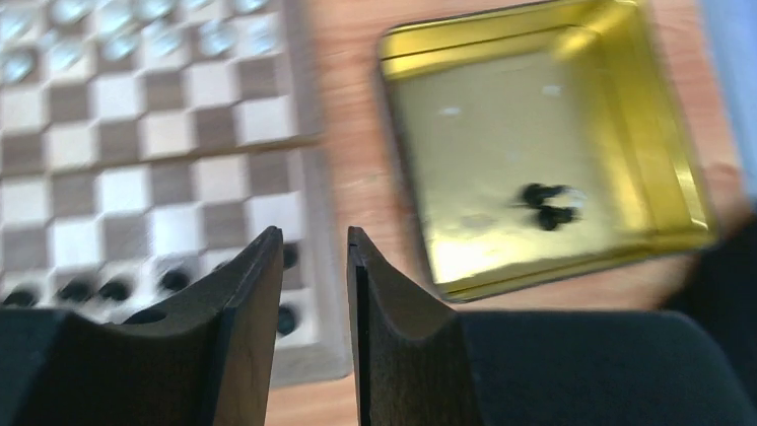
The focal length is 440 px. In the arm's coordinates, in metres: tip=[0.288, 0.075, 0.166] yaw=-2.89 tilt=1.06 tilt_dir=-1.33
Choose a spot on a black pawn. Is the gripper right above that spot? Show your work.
Black pawn: at (289, 315)
Spot straight below the gripper: (319, 252)
Offset right in the picture: about -0.018 m
Offset up in the picture: about -0.038 m
Picture right, in the arm's axes = (cos(yaw), sin(yaw)) = (cos(-2.89), sin(-2.89)) = (-0.969, -0.249)
Picture up, in the arm's axes = (-sin(yaw), cos(yaw)) = (0.249, -0.969)
Move = offset right * picture right + offset up * picture up = -0.018 * (-0.969, -0.249) + (-0.038) * (0.249, -0.969) = (0.008, 0.041) m
Goal = tip + move = (0.288, 0.075) + (0.008, 0.041) = (0.296, 0.116) m
Length of the move = sqrt(0.008^2 + 0.041^2) = 0.042 m
Lined up (within 0.02 m)? 0.042 >= 0.02, so no
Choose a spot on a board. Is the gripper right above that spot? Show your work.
Board: at (104, 169)
Spot straight below the gripper: (319, 252)
Offset right in the picture: about -0.136 m
Offset up in the picture: about 0.050 m
Picture right, in the arm's axes = (cos(yaw), sin(yaw)) = (cos(-2.89), sin(-2.89)) = (-0.969, -0.249)
Picture up, in the arm's axes = (-sin(yaw), cos(yaw)) = (0.249, -0.969)
Move = offset right * picture right + offset up * picture up = -0.136 * (-0.969, -0.249) + 0.050 * (0.249, -0.969) = (0.144, -0.015) m
Goal = tip + move = (0.288, 0.075) + (0.144, -0.015) = (0.432, 0.060) m
Length of the move = sqrt(0.144^2 + (-0.015)^2) = 0.145 m
Lined up (within 0.02 m)? 0.145 >= 0.02, so no
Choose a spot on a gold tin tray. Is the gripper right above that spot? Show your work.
Gold tin tray: at (531, 98)
Spot straight below the gripper: (319, 252)
Offset right in the picture: about 0.152 m
Offset up in the picture: about 0.112 m
Picture right, in the arm's axes = (cos(yaw), sin(yaw)) = (cos(-2.89), sin(-2.89)) = (-0.969, -0.249)
Picture up, in the arm's axes = (-sin(yaw), cos(yaw)) = (0.249, -0.969)
Move = offset right * picture right + offset up * picture up = 0.152 * (-0.969, -0.249) + 0.112 * (0.249, -0.969) = (-0.119, -0.146) m
Goal = tip + move = (0.288, 0.075) + (-0.119, -0.146) = (0.169, -0.071) m
Length of the move = sqrt((-0.119)^2 + (-0.146)^2) = 0.188 m
Lined up (within 0.02 m)? 0.188 >= 0.02, so no
